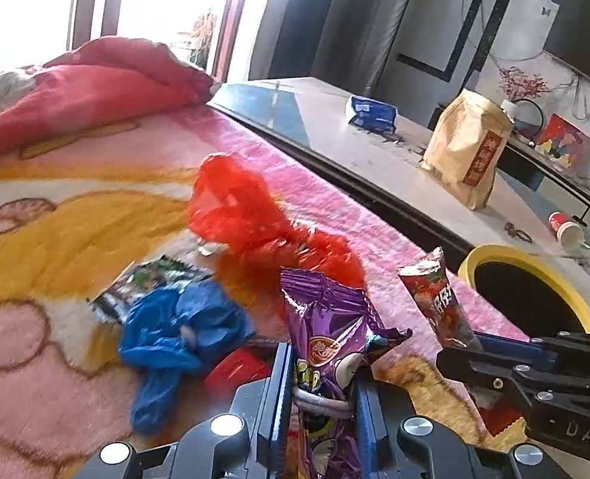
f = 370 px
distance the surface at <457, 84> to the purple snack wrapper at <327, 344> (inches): 99
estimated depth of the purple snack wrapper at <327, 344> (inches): 4
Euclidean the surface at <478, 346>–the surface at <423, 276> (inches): 2
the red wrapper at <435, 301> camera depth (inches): 7
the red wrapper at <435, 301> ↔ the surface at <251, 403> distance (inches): 5
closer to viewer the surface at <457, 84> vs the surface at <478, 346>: surface at <478, 346>
